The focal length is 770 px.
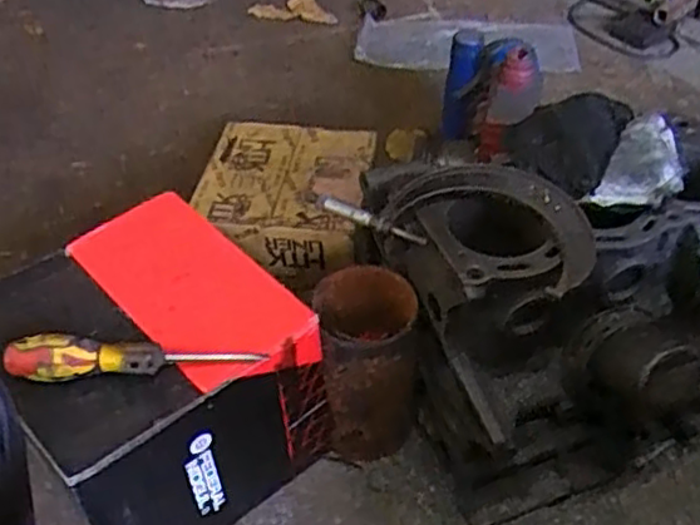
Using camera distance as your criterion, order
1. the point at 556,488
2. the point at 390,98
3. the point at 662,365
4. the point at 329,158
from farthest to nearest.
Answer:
1. the point at 390,98
2. the point at 329,158
3. the point at 556,488
4. the point at 662,365

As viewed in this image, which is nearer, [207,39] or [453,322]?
[453,322]

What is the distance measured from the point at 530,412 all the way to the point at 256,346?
251mm

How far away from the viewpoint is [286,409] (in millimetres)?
685

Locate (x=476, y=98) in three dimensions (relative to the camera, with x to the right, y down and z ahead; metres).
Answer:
(0.164, -0.213, 1.011)

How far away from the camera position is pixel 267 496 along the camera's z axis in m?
0.748

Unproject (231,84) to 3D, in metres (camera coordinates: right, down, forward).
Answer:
(-0.186, -0.279, 1.235)

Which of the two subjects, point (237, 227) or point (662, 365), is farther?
point (237, 227)

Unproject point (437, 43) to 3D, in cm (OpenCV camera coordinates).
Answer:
(14.8, -37.1, 132.3)

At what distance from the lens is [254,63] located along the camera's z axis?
4.248ft

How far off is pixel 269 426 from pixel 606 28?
3.391ft

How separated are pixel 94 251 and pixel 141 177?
434 millimetres

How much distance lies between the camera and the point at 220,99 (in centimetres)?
123.1

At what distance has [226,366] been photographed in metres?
0.615

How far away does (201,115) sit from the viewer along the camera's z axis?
4.017 feet

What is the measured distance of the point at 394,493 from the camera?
75.5 cm

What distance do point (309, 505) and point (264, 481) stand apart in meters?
0.055

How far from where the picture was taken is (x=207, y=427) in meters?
0.619

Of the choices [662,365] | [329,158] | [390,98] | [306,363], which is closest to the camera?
[662,365]

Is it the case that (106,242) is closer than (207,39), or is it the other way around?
(106,242)

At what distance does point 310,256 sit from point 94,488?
1.076 feet

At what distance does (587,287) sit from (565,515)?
25.0 cm

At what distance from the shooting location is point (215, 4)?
1.516 m
